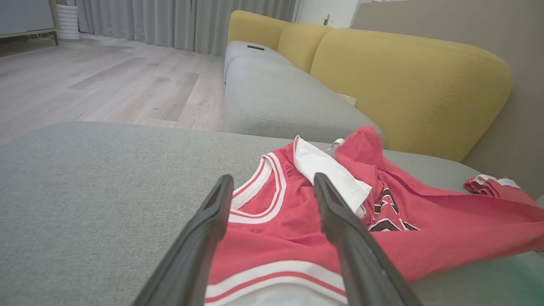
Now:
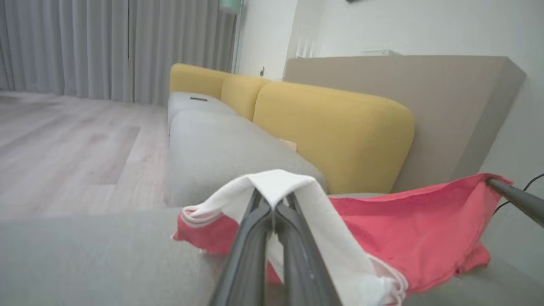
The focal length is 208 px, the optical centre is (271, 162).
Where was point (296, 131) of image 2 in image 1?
[358, 85]
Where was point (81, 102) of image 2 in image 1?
[148, 47]
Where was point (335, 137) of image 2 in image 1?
[406, 91]
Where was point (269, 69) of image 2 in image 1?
[334, 19]
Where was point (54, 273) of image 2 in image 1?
[124, 158]
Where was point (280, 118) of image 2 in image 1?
[341, 70]
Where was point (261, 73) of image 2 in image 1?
[324, 21]
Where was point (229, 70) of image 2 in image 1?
[289, 20]
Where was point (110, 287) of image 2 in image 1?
[171, 176]
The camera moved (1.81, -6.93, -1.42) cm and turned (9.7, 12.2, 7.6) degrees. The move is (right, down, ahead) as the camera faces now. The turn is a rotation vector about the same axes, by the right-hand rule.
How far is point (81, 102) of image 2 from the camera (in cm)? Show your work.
Match in image 1: (148, 47)
Lens distortion: too large to triangulate
Depth ≈ 250.1 cm
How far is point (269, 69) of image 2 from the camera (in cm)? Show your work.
Match in image 1: (334, 19)
Lens distortion: small
With the camera's turn undone = (334, 19) rotated by (-9.7, -12.2, -7.6) degrees = (270, 66)
Parallax in y = 66 - 69 = -3 px, too small to triangulate
Depth ≈ 215.9 cm
